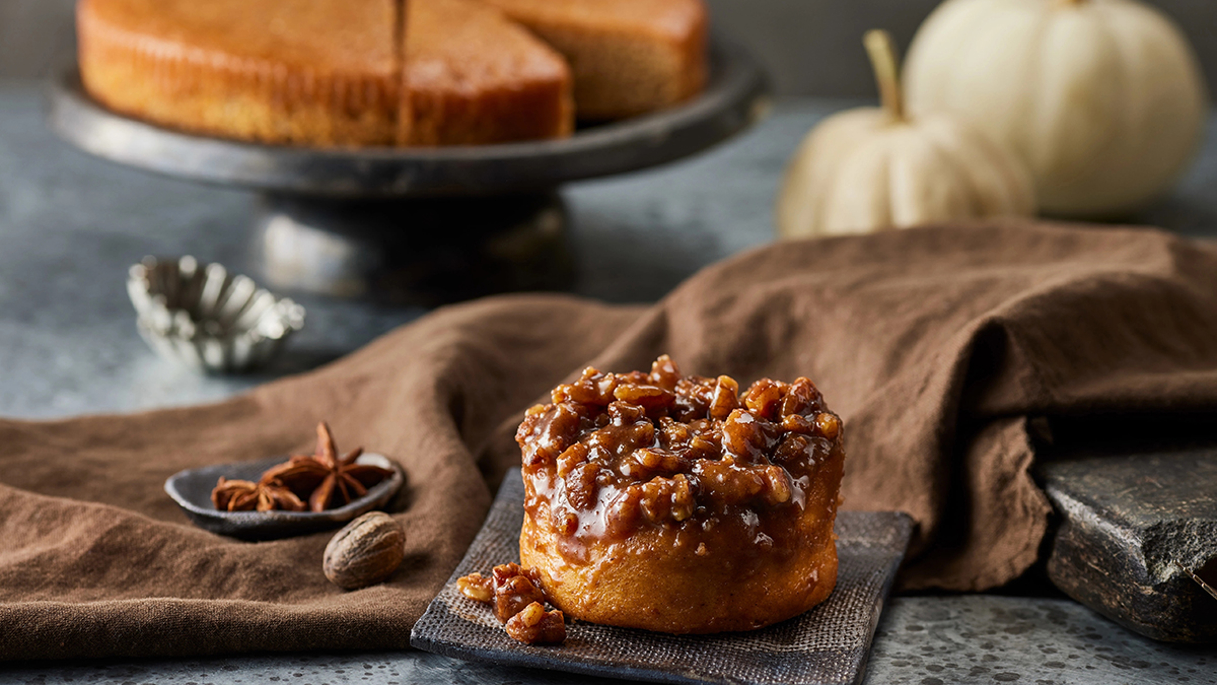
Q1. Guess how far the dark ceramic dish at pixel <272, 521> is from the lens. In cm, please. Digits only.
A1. 57.5

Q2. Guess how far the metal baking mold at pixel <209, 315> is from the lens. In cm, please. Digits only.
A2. 73.2

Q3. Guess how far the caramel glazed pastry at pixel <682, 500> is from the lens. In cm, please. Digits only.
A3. 51.6

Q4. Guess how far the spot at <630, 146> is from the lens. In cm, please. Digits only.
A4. 73.0

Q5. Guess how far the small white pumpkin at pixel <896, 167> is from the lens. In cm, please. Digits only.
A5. 79.3

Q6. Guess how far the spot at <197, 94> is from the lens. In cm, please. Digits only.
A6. 73.0

